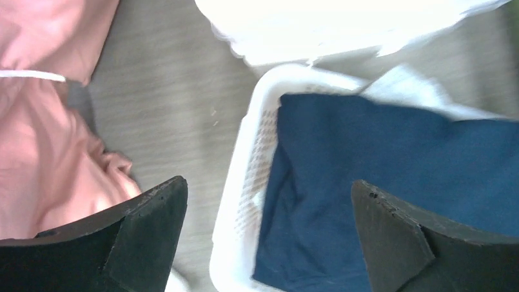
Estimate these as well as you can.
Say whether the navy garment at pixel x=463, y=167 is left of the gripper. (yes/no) no
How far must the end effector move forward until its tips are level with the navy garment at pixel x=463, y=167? approximately 5.5 cm
